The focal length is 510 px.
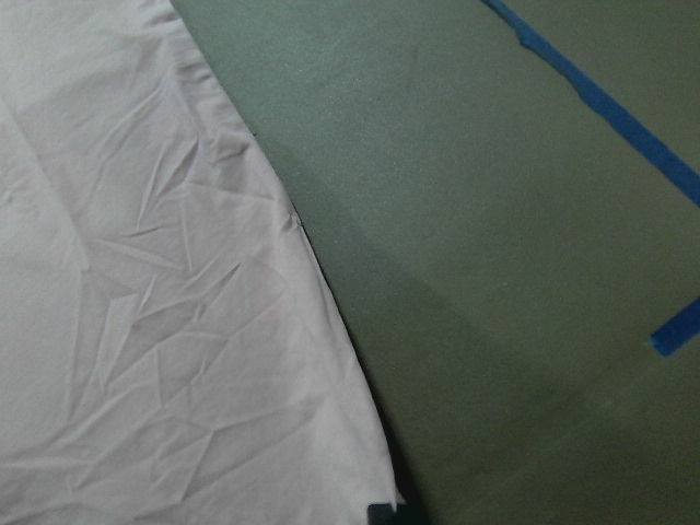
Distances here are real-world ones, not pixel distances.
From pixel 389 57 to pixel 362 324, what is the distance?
0.14 m

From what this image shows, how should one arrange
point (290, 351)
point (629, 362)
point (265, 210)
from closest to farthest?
point (629, 362)
point (290, 351)
point (265, 210)

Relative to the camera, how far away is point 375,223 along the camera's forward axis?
9.44 inches

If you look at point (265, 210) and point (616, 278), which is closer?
point (616, 278)

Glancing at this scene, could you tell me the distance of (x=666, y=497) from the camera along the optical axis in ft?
0.62

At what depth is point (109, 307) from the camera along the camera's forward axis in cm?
25.4

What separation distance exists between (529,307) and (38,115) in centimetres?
29.2

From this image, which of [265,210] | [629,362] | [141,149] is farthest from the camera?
[141,149]

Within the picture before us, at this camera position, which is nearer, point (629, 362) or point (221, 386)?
point (629, 362)

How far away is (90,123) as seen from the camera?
28.7 cm

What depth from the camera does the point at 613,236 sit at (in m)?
0.22

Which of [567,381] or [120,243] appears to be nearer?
[567,381]

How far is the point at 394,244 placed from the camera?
235 mm

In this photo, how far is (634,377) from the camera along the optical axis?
7.92 inches

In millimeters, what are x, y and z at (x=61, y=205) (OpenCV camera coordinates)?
(-158, -31, 276)

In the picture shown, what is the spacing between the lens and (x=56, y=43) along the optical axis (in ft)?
1.01

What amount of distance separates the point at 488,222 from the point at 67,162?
9.09 inches

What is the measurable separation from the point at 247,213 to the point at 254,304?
1.84 inches

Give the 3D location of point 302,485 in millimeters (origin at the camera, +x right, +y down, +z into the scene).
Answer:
(-21, 95, 214)

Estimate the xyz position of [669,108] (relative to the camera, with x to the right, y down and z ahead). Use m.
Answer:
(0.143, -0.068, 0.227)

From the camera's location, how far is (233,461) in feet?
0.73

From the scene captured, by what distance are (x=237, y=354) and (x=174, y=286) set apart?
0.162 ft

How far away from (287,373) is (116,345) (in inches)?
3.50
